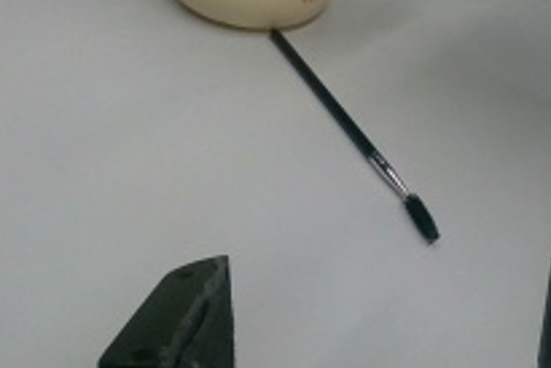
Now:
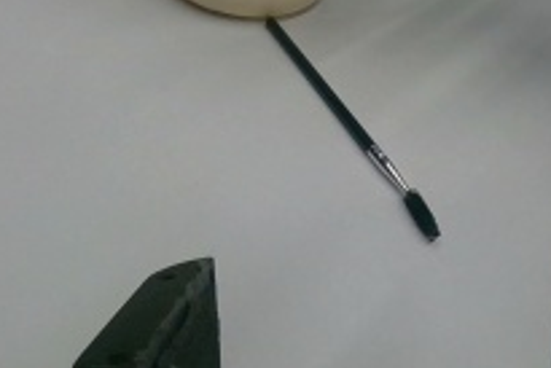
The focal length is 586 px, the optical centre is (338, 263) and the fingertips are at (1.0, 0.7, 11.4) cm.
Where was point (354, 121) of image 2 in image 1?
[356, 129]
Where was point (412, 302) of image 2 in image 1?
[413, 301]
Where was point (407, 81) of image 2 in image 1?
[407, 91]
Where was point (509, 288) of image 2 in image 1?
[503, 289]
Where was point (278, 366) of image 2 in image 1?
[286, 363]
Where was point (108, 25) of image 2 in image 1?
[119, 36]
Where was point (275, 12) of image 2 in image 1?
[279, 23]
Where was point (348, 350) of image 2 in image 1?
[351, 347]
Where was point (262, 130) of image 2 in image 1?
[268, 137]
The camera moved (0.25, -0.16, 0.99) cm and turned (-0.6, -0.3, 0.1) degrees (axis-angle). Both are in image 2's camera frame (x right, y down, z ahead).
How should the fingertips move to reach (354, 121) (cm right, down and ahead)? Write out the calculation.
Match in image 1: (356, 129)
Lens distortion: small
Corrected for the turn = (356, 129) rotated by (0.6, 0.3, -0.1) degrees = (359, 122)
Parallax in x = 359 - 354 = 5 px, too small to triangulate
Depth: about 28.2 cm
Right of the camera = (x - centre x) * depth / focal length = (354 - 338) * 28.2 / 586 = 0.8 cm
Down from the camera = (y - centre y) * depth / focal length = (121 - 263) * 28.2 / 586 = -6.8 cm
From the fingertips = (right, down, depth) - fingertips = (0.8, -6.8, 28.2) - (1.0, 0.7, 11.4) = (-0.2, -7.5, 16.8) cm
Would the fingertips close on that exact spot? no
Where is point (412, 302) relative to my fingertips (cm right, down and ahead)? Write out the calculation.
Match in image 1: (413, 301)
Lens distortion: small
Corrected for the turn = (413, 301) rotated by (0.6, 0.3, -0.1) degrees = (416, 295)
Parallax in y = 295 - 302 = -7 px, too small to triangulate
Depth: about 22.8 cm
Right of the camera = (x - centre x) * depth / focal length = (412 - 338) * 22.8 / 586 = 2.9 cm
Down from the camera = (y - centre y) * depth / focal length = (302 - 263) * 22.8 / 586 = 1.5 cm
From the fingertips = (right, down, depth) - fingertips = (2.9, 1.5, 22.8) - (1.0, 0.7, 11.4) = (1.9, 0.8, 11.4) cm
Would the fingertips close on that exact spot? no
